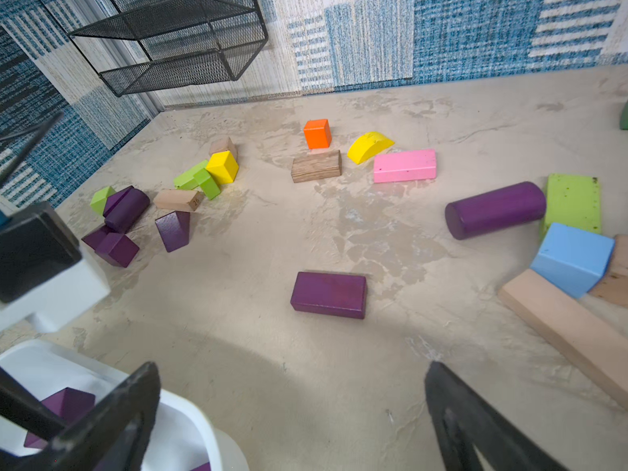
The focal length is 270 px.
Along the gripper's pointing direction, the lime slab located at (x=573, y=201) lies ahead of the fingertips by 129 millimetres.
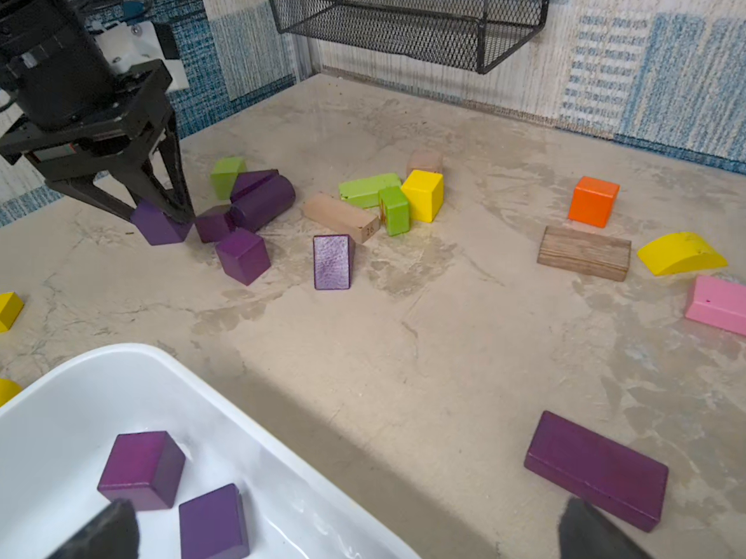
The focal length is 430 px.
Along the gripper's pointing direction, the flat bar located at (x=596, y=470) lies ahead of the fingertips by 90 millimetres.
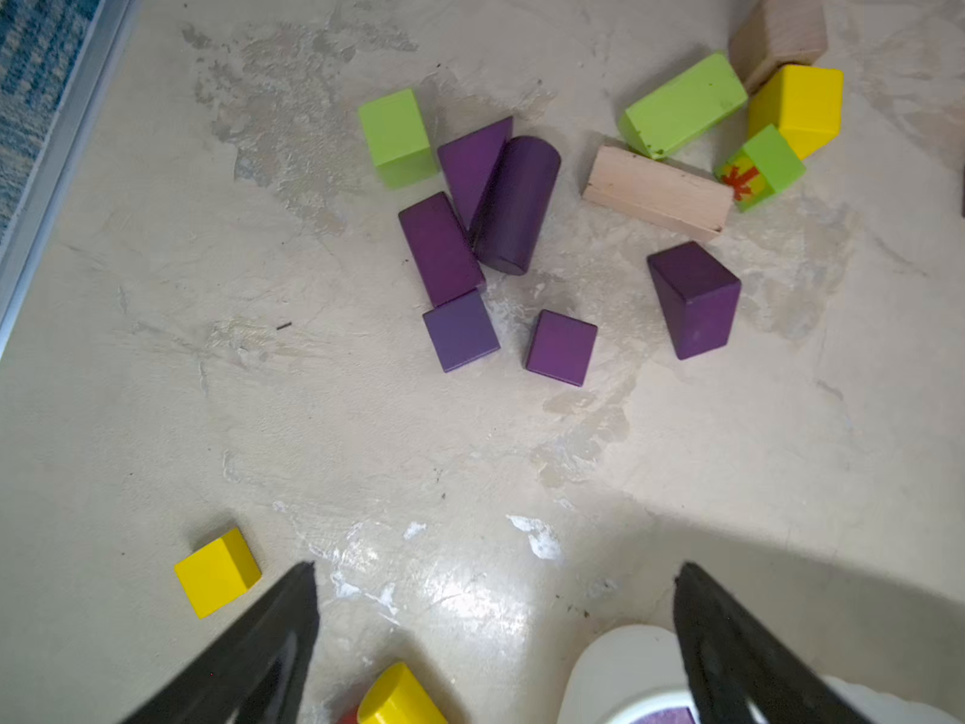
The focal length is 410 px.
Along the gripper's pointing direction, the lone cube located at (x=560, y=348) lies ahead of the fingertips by 114 millimetres.
